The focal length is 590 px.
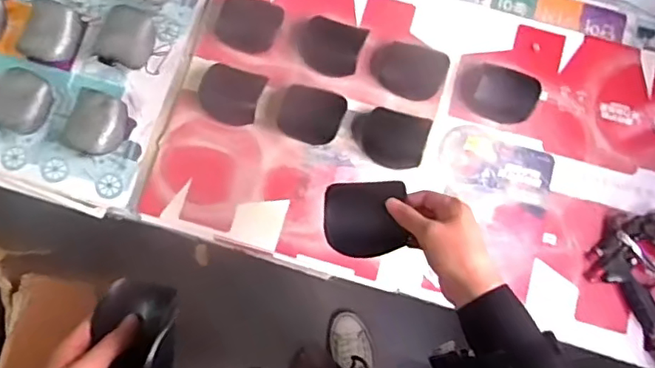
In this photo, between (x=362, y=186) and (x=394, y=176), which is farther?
(x=394, y=176)

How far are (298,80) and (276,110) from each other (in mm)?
55

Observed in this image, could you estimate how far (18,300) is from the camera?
1031 millimetres

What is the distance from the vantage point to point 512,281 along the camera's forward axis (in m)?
0.875

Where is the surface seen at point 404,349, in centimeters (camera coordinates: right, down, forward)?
(19.3, 41.9, 150.2)

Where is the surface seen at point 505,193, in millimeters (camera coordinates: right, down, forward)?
(268, 14, 895)

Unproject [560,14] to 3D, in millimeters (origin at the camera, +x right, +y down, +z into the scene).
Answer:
(369, -268, 940)

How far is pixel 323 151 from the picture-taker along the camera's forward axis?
89.2 cm

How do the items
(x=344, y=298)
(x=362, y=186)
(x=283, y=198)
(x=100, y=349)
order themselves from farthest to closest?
1. (x=344, y=298)
2. (x=283, y=198)
3. (x=362, y=186)
4. (x=100, y=349)

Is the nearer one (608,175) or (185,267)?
(608,175)

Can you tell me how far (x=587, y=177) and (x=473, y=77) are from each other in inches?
9.06

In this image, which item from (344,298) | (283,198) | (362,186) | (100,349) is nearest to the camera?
(100,349)

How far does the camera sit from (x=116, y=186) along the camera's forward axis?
878mm

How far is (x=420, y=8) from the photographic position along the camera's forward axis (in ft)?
3.055

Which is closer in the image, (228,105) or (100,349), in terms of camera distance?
(100,349)

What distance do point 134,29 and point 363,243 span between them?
52.4 centimetres

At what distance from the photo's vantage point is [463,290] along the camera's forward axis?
583mm

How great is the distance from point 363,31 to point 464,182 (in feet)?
0.897

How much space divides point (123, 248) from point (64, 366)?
3.708 ft

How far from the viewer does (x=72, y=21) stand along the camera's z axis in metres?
0.917

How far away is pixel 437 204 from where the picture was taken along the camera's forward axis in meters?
0.636

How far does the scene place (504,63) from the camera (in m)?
0.917

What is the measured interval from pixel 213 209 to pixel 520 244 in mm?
457
